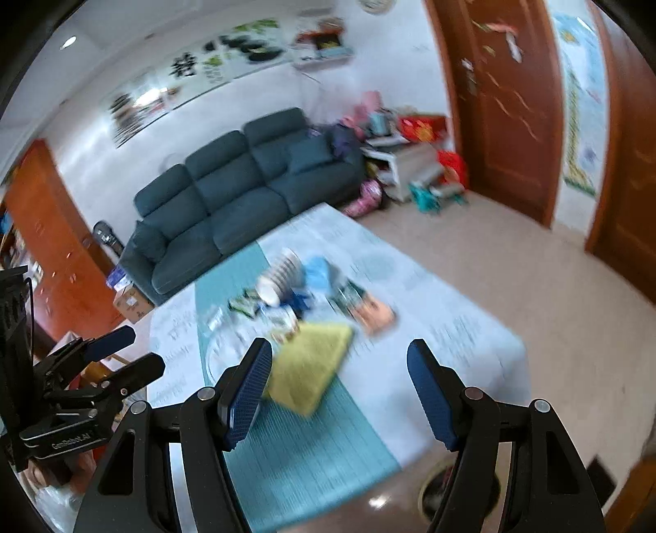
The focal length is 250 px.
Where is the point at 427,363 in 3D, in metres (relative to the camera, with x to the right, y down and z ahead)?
(0.036, 0.033, 0.095)

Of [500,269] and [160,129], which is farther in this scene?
[160,129]

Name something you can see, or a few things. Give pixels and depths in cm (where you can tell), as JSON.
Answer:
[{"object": "yellow bag", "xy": [308, 369], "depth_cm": 34.8}, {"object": "dark bin", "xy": [435, 490]}]

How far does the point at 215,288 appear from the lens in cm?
62.2

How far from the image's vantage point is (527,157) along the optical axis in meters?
1.33

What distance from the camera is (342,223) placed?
673 mm

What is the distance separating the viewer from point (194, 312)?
57.7cm

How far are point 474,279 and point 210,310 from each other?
1257 mm

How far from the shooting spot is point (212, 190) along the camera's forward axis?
1.91 meters

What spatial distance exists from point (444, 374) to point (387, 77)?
2.64 metres

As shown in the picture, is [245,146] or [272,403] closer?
[272,403]

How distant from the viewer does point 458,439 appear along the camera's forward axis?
6.1 centimetres

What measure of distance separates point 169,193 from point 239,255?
174.6 centimetres

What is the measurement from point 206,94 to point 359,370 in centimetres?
260.7

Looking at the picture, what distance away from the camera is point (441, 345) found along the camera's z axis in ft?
1.16

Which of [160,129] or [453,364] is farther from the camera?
[160,129]

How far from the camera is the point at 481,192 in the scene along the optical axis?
182.5 cm

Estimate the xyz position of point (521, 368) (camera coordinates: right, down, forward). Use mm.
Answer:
(300, 141, 320)
